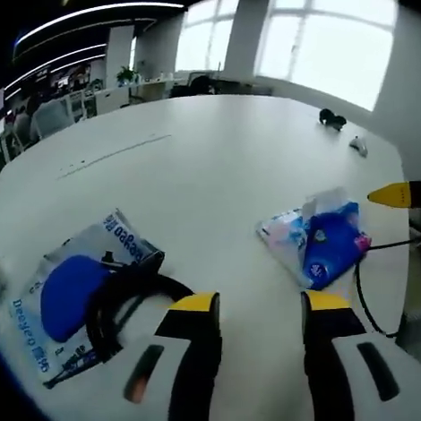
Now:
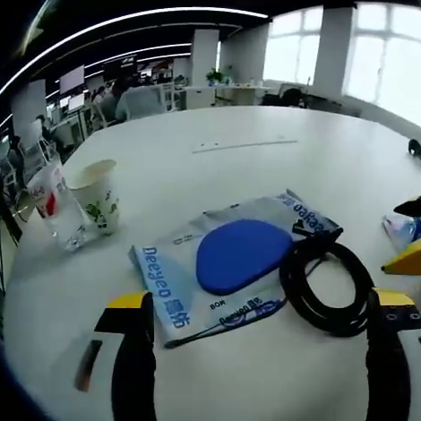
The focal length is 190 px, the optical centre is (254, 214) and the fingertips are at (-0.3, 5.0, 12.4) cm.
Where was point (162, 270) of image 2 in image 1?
[26, 320]
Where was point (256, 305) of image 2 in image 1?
[82, 352]
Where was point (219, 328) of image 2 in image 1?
[65, 373]
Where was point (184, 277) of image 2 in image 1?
[39, 325]
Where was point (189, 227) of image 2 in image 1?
[37, 274]
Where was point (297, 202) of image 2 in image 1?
[119, 225]
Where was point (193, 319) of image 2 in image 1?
[50, 364]
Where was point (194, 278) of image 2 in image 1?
[43, 326]
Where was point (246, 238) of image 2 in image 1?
[71, 280]
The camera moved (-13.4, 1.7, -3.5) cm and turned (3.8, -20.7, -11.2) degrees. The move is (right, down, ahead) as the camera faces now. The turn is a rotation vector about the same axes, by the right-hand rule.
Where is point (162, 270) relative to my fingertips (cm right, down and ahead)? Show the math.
Same point in image 1: (26, 320)
Lens distortion: too large to triangulate
Depth by eye ≈ 16.5 cm
Right of the camera ≈ -9.0 cm
Down from the camera ≈ 5.5 cm
From the fingertips = (right, down, depth) - fingertips = (-9.0, 5.5, 16.5) - (-0.3, 5.0, 12.4) = (-8.7, 0.5, 4.1) cm
Is that point where the fingertips would close? no
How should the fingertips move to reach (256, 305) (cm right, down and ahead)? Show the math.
Same point in image 1: (82, 352)
Lens distortion: too large to triangulate
Depth by eye ≈ 15.3 cm
Right of the camera ≈ 0.2 cm
Down from the camera ≈ 8.0 cm
From the fingertips = (right, down, depth) - fingertips = (0.2, 8.0, 15.3) - (-0.3, 5.0, 12.4) = (0.5, 3.0, 2.9) cm
Is that point where the fingertips would close? no
